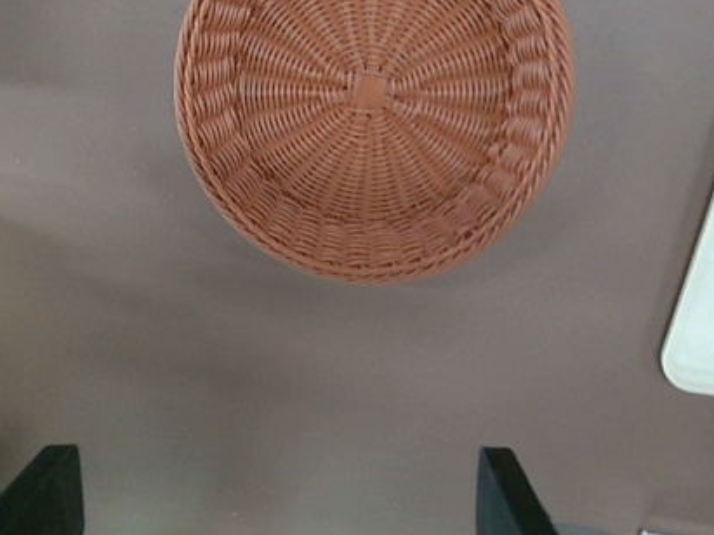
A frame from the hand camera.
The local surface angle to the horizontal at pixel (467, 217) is 52°.
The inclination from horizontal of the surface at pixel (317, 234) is 51°.
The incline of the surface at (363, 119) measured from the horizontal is 1°.
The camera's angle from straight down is 20°.
